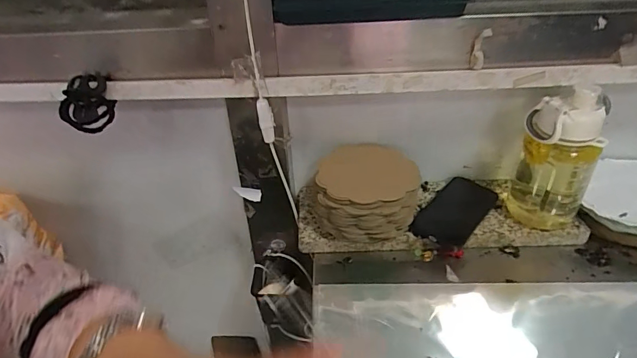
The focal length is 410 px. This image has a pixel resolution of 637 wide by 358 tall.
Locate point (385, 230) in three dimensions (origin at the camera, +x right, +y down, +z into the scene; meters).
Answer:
(0.088, 0.067, 0.542)

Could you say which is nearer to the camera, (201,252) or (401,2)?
(401,2)

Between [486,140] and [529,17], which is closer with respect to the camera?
[529,17]

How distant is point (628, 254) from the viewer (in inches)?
22.38

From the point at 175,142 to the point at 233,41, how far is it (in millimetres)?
211

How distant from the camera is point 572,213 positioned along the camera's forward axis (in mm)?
578

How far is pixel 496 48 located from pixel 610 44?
0.143 meters

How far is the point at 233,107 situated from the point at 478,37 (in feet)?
1.053

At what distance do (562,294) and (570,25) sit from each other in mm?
338

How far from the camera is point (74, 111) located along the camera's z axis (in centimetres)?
51.1

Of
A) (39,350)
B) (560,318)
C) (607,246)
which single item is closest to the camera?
(39,350)

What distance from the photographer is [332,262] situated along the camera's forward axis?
594mm

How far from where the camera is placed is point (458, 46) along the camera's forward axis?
50.8cm

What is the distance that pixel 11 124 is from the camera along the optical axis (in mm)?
592

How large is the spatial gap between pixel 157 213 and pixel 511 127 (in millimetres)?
600

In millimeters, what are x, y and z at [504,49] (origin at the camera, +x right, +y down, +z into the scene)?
(229, -159, 508)

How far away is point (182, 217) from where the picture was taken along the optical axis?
727 mm

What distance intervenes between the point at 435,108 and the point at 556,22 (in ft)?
0.596

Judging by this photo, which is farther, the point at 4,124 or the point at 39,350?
the point at 4,124

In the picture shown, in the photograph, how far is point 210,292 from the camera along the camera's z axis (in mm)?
820

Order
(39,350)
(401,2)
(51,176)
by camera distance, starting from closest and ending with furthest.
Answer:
(39,350) < (401,2) < (51,176)

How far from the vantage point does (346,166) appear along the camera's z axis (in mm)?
573

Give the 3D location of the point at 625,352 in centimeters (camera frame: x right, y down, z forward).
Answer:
(36.1, 20.4, 48.5)
